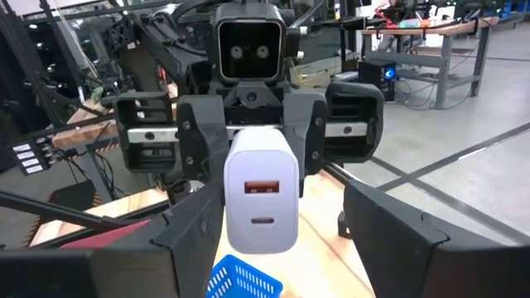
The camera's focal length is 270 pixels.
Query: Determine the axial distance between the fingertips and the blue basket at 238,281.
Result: 236 millimetres
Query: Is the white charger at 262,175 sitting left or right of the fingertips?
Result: left
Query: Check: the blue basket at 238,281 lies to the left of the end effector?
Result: yes
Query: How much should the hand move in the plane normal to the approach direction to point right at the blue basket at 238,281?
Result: left 53 millimetres, down 304 millimetres
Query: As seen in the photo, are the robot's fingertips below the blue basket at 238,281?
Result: no
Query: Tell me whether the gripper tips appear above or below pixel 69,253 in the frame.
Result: above
